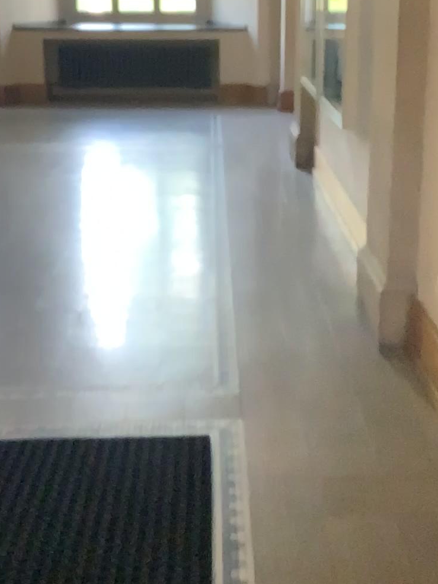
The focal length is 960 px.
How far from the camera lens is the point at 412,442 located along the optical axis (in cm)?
310

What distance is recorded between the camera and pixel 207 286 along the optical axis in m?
4.54

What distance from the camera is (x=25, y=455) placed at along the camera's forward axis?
3.05 meters

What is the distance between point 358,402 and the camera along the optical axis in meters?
3.39

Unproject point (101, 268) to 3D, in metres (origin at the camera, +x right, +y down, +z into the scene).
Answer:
(-0.59, -0.12, 4.80)

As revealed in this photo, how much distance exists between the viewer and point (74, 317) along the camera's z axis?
13.8 feet

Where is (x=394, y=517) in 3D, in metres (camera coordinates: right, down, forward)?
(0.49, 0.62, 2.69)

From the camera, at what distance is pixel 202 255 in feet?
16.3

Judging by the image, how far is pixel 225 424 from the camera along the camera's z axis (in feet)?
10.7

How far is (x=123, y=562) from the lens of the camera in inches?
98.8

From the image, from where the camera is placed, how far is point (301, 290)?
14.7 feet
